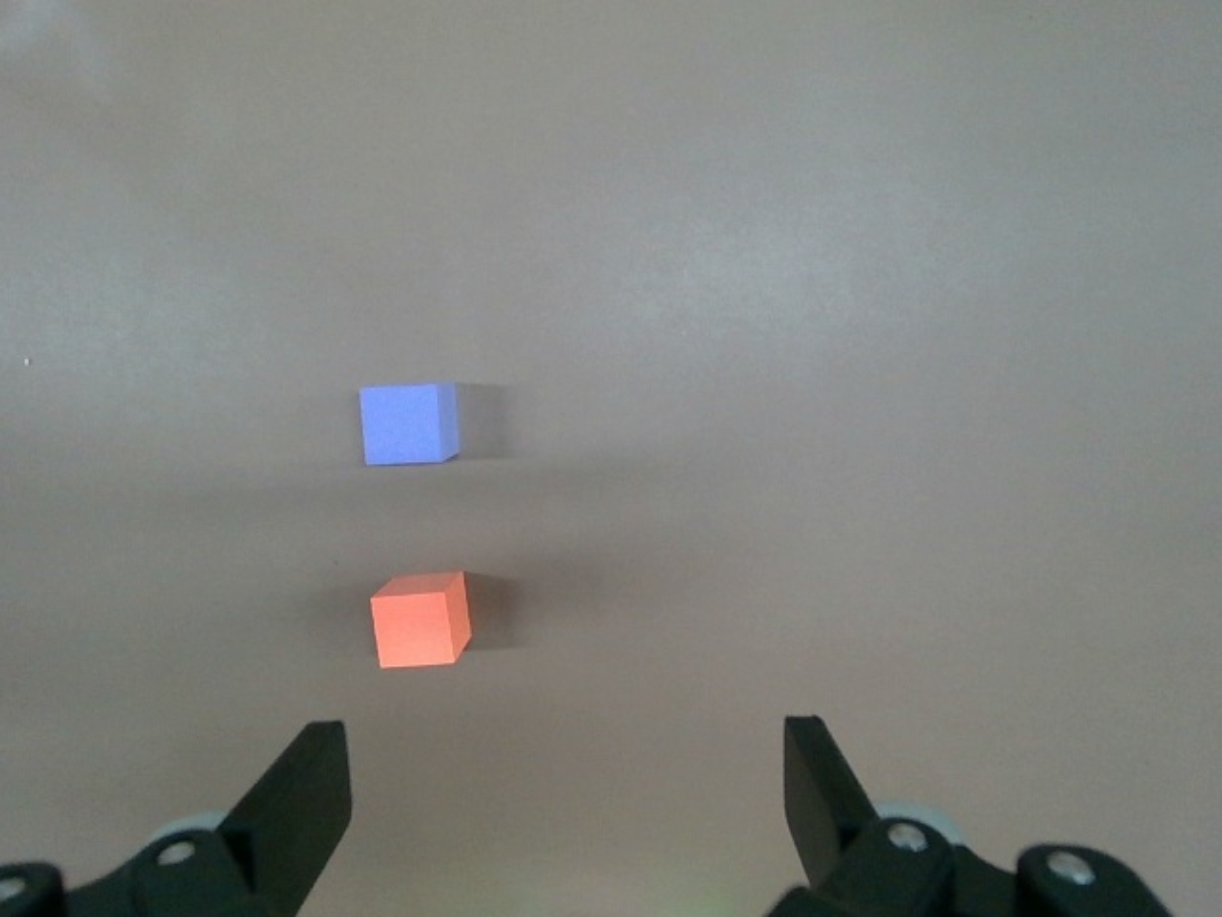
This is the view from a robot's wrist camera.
### Can I get the width of the small light sky-blue matte cube at (409, 421) in centimetres? Leave out the unit.
7.1

### Please estimate how far the small light sky-blue matte cube at (409, 421) lies from the orange block at (422, 621). (Unit: centimetres) Leave out the unit.
16.1

### Estimate the distance from the camera to the orange block at (422, 621). (Unit: centimetres) Leave out the unit.
59.0

